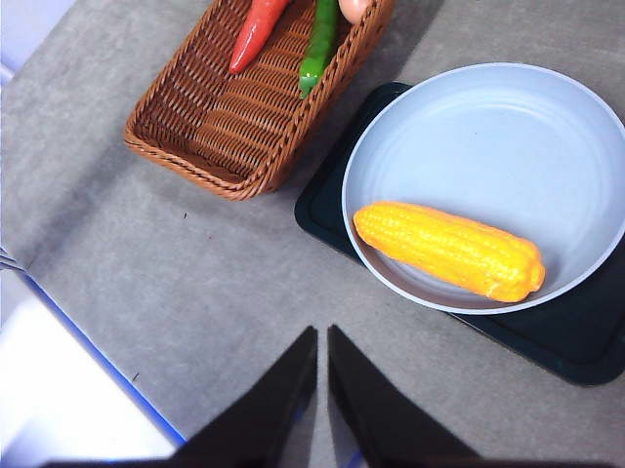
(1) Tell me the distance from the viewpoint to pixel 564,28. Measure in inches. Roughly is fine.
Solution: Roughly 15 inches from the viewpoint.
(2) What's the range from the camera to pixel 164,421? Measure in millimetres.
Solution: Pixel 164,421 sits about 368 millimetres away.
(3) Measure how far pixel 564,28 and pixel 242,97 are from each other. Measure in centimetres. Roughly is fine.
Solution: It comes to 31 centimetres.
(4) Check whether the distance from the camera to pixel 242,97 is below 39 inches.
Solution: yep
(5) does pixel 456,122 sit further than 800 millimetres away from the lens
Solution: nope
